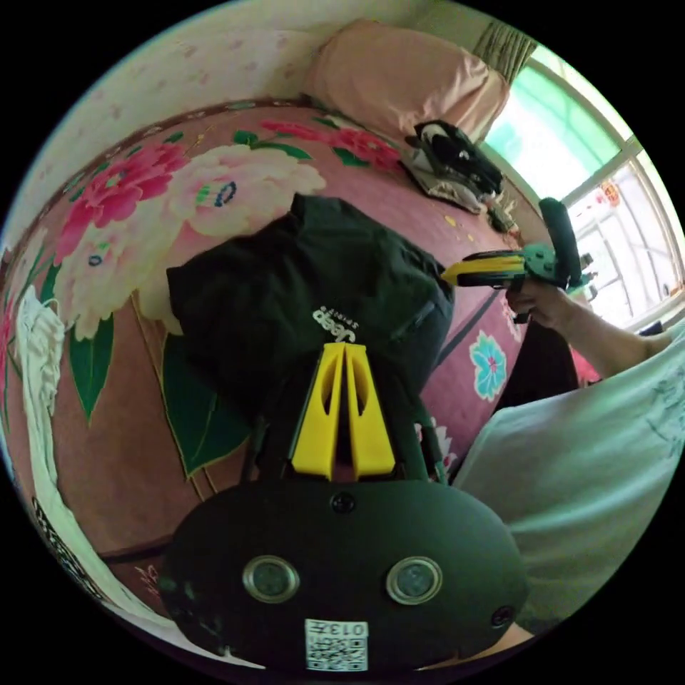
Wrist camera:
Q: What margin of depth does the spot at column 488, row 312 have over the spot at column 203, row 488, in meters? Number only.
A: 0.297
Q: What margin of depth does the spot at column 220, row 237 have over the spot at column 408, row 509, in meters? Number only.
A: 0.247
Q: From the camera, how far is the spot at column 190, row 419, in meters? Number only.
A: 0.204
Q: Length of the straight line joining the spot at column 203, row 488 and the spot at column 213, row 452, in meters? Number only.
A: 0.055
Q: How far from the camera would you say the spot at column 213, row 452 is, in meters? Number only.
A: 0.202
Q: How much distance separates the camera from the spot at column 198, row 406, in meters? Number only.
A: 0.212
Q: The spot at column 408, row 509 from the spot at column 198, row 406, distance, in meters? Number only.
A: 0.272
